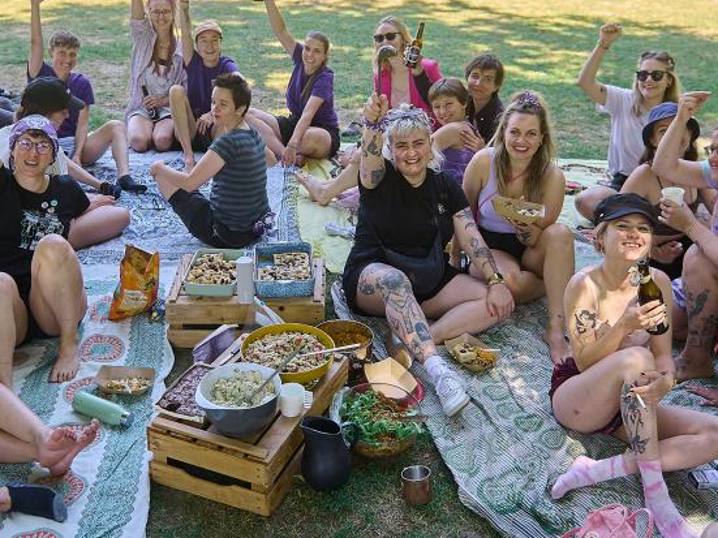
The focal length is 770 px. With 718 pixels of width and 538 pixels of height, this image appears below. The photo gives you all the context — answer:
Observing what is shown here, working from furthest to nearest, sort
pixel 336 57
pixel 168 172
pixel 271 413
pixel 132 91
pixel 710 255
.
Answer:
pixel 336 57
pixel 132 91
pixel 168 172
pixel 710 255
pixel 271 413

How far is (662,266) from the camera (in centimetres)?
577

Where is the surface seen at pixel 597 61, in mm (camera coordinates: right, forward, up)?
(2120, 6791, 1847)

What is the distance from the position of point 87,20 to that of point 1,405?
11947 millimetres

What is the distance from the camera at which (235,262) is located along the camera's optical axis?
213 inches

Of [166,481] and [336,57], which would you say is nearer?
[166,481]

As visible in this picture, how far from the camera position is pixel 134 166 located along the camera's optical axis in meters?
8.25

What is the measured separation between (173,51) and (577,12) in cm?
1062

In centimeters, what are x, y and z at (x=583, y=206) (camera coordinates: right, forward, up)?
(199, 690, 56)

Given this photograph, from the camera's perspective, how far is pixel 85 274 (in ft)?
20.2

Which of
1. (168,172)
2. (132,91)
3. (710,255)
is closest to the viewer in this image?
(710,255)

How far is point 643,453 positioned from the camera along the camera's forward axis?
4.10m

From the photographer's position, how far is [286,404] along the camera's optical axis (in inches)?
161

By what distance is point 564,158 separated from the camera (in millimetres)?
8622

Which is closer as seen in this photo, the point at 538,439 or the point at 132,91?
the point at 538,439

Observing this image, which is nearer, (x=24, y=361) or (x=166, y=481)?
(x=166, y=481)

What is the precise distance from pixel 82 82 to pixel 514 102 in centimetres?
477

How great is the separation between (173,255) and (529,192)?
3016mm

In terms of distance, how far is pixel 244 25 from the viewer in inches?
560

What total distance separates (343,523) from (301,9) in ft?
44.1

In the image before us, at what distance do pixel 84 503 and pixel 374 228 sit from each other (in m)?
2.56

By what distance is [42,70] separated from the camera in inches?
318

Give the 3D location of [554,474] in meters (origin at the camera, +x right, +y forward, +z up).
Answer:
(1.06, 4.33, -1.12)
